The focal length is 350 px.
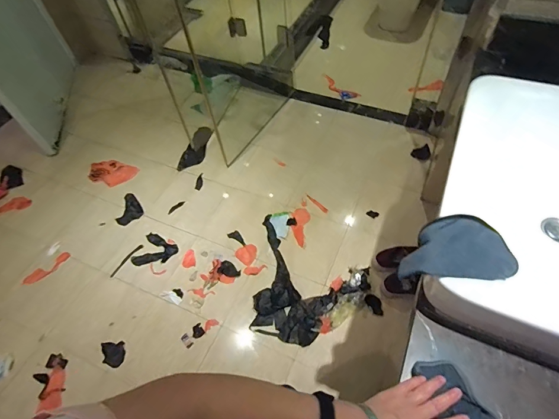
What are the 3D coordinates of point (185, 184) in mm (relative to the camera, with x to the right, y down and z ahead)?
(-460, -124, 1731)

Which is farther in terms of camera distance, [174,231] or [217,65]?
[217,65]

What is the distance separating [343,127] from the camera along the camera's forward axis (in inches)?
74.67

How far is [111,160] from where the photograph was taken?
1.834 metres

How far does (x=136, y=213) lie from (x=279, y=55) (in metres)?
1.225

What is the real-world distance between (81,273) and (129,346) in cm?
41.4

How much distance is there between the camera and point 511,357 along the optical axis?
0.525 metres

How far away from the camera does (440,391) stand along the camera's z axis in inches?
19.55

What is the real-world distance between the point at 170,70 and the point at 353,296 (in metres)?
1.776

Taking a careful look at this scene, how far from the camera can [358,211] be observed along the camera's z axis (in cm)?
158.6

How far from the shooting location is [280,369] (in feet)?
4.019

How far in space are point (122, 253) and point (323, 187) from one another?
94.6 cm

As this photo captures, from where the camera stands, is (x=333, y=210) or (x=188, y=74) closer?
(x=333, y=210)

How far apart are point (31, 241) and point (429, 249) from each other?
173.0 cm

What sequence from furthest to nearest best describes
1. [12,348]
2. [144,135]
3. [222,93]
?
[222,93] > [144,135] > [12,348]

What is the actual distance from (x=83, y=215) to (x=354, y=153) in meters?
1.349

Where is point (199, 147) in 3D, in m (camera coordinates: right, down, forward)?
(-0.419, -0.330, 1.849)

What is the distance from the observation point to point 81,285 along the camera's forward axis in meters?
1.477

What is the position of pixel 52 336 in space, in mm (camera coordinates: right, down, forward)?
(-859, 482, 1363)

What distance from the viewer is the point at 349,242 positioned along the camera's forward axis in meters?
1.479

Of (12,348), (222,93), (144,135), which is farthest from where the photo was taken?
(222,93)

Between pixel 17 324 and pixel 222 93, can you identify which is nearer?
pixel 17 324

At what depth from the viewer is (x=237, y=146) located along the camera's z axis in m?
1.843
